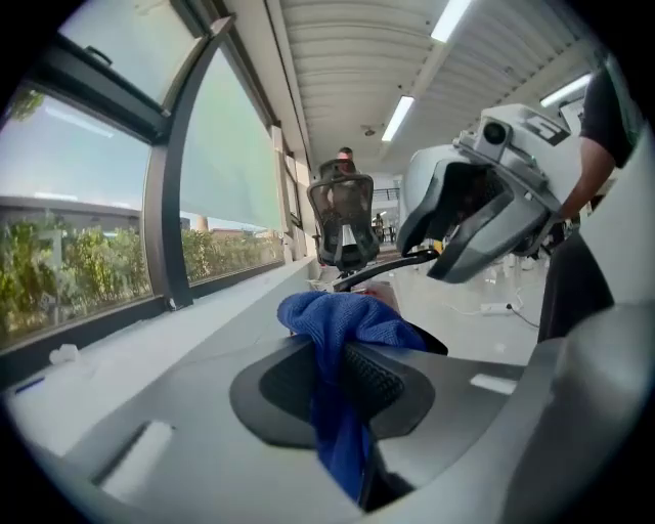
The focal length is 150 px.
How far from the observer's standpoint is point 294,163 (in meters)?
2.897

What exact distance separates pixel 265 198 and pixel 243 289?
4.004ft

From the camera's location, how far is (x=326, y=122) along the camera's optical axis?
2397mm

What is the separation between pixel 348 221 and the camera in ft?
3.743

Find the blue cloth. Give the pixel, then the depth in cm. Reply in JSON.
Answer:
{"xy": [338, 320], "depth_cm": 9.2}

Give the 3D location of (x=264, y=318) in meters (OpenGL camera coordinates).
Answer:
(-0.189, -0.185, -0.444)

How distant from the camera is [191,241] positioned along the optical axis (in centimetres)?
54.7

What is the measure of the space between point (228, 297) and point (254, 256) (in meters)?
0.693

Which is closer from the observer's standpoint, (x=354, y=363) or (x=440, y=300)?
(x=354, y=363)

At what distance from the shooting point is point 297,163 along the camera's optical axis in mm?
2913

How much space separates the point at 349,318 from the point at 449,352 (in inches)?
28.79

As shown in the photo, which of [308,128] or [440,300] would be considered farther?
[308,128]

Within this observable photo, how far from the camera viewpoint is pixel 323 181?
1100 mm

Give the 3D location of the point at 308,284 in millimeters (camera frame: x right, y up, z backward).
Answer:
(-145, -212, -1313)

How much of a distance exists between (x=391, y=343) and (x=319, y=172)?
1302 millimetres

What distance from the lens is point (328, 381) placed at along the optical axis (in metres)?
0.091

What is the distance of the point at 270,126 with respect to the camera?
1866 millimetres
